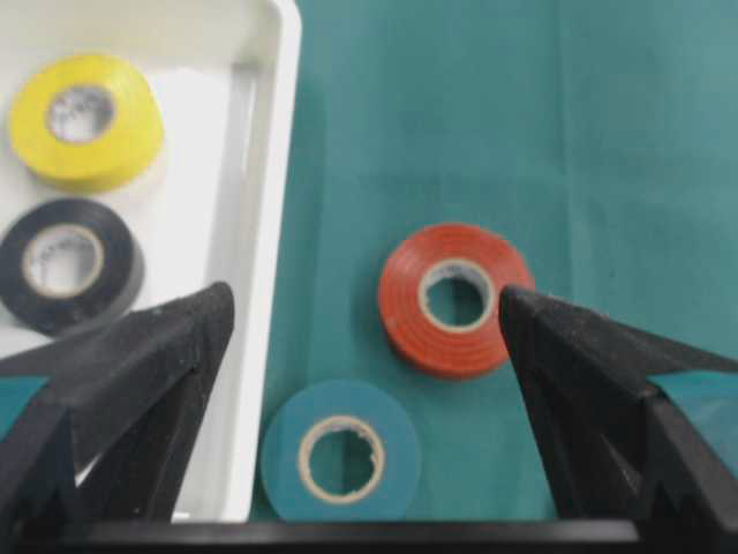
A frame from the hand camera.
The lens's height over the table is 345 millimetres.
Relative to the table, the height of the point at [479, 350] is 20 millimetres.
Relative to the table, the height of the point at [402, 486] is 20 millimetres.
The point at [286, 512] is 19 millimetres above the table.
